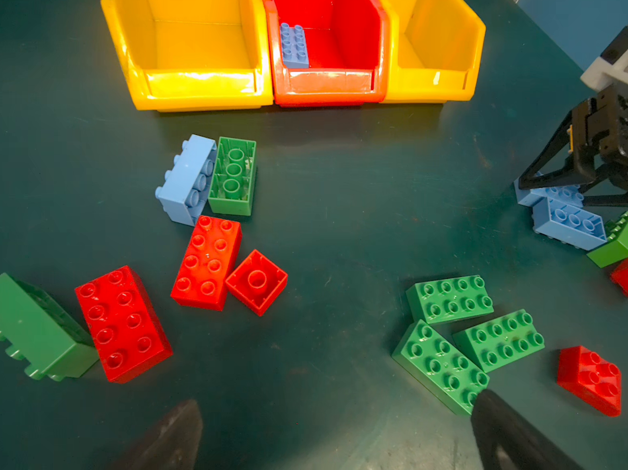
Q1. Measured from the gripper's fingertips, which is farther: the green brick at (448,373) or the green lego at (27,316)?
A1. the green lego

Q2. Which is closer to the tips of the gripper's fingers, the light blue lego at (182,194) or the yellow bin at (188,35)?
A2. the light blue lego

